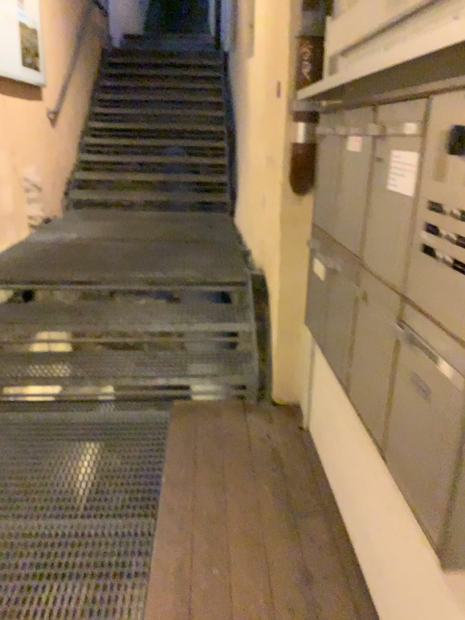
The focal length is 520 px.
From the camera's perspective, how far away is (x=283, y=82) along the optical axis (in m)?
2.19

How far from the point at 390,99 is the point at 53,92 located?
4.15 m

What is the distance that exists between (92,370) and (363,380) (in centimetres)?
163

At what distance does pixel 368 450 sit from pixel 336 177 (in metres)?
0.83

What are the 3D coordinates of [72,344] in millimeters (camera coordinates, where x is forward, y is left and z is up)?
(2697, 826, -212)

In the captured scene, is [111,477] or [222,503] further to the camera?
[111,477]

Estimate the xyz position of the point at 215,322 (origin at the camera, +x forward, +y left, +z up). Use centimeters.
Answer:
(284, 9, -10)

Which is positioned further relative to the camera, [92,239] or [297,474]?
[92,239]

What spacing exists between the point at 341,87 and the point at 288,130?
2.19 ft

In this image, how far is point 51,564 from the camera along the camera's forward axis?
1625 mm

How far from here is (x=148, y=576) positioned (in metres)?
1.59

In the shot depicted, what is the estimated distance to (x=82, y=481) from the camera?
2008 mm

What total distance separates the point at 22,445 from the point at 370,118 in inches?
74.2

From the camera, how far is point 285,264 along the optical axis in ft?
7.78

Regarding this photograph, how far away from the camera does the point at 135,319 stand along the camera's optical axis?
2.83 m

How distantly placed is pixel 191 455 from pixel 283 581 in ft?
2.36

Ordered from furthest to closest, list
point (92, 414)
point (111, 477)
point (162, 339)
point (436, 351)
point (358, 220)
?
point (162, 339), point (92, 414), point (111, 477), point (358, 220), point (436, 351)

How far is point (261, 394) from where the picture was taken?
2.64m

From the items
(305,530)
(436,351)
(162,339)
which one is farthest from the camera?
(162,339)

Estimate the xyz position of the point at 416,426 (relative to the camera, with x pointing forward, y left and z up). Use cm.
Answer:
(101, -36, -24)

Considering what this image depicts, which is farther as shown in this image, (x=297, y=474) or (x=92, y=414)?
(x=92, y=414)

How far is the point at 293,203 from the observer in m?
2.21

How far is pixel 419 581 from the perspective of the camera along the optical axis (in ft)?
3.89
